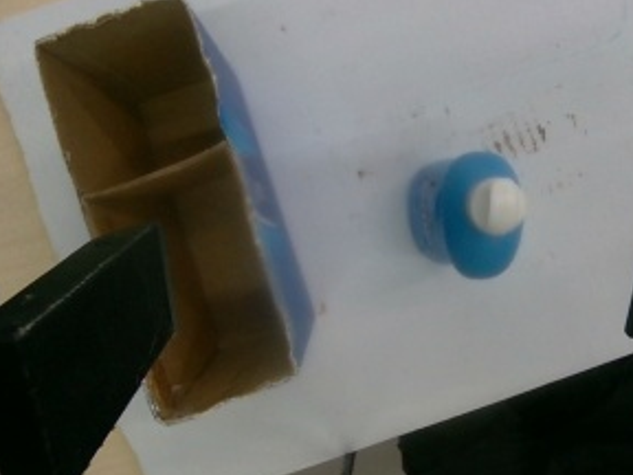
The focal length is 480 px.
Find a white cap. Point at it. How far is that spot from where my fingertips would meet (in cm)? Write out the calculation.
Where the fingertips would meet: at (392, 256), depth ≈ 11.4 cm
White cap: at (495, 196), depth ≈ 26.7 cm
Ahead = object depth − fingertip depth = 26.7 − 11.4 = 15.3 cm
Right of the fingertips ≈ 7.1 cm
Down from the fingertips ≈ -2.3 cm
Total distance = √(ahead² + right² + down²) = √(15.3² + 7.1² + (-2.3)²) = 17.0 cm
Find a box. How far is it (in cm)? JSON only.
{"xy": [152, 122], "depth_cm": 45.0}
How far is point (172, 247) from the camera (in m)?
0.416
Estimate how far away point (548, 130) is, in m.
0.464
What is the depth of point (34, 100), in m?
0.455
